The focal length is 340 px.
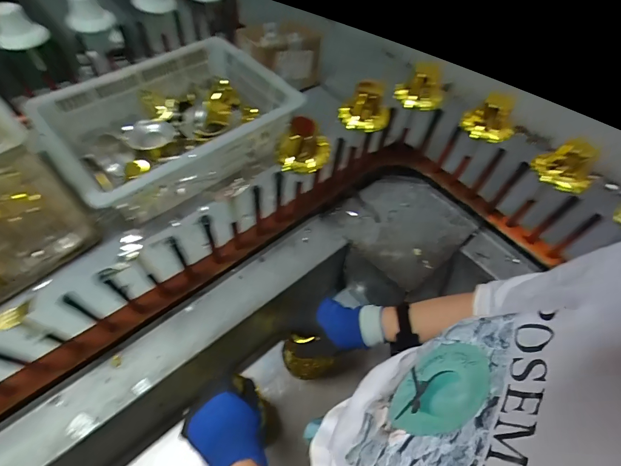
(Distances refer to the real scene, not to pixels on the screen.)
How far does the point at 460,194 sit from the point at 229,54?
72.7cm

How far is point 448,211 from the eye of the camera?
830mm

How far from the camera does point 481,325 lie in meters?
0.306

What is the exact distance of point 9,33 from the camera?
2.428ft

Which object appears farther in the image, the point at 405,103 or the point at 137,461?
the point at 405,103

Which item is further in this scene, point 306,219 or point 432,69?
point 306,219

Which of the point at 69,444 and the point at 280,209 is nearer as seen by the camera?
the point at 69,444

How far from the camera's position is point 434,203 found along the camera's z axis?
2.765 ft

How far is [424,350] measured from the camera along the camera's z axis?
0.339 m

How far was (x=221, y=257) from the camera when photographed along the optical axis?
67.6cm

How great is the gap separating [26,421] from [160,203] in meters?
0.422

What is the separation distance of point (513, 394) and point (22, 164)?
732 millimetres

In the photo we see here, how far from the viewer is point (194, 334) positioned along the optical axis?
24.62 inches

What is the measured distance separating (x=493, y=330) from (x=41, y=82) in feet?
3.652

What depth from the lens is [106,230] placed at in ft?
2.309

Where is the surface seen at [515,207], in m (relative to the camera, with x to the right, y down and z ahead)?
(0.458, -0.057, 0.758)

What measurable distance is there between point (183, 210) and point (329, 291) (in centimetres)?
40.4

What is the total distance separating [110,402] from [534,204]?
86.5cm

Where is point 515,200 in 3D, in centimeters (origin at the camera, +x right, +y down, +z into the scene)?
(45.1, -7.1, 74.5)

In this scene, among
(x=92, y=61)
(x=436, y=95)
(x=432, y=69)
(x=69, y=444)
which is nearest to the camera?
(x=69, y=444)

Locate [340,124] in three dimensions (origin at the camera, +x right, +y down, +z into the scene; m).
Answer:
(0.060, -0.219, 0.686)

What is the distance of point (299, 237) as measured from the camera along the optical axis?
2.449 ft

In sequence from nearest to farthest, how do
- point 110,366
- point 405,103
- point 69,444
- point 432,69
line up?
point 69,444 → point 110,366 → point 432,69 → point 405,103
